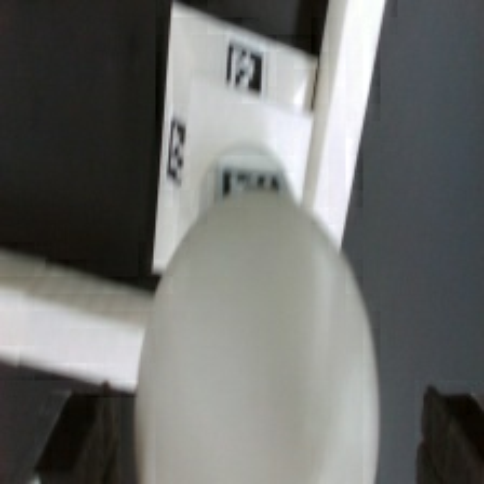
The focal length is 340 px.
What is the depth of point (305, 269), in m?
0.08
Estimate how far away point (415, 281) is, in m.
0.24
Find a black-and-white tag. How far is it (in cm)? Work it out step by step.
Pixel: (245, 63)
Edges: (227, 66), (262, 66)
Apparent span = 262 - 227 = 35 px
Physical span ≈ 2.0 cm
Depth = focal length × physical span / apparent span = 340 × 2.0 / 35 = 19.4 cm
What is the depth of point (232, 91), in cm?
15.1
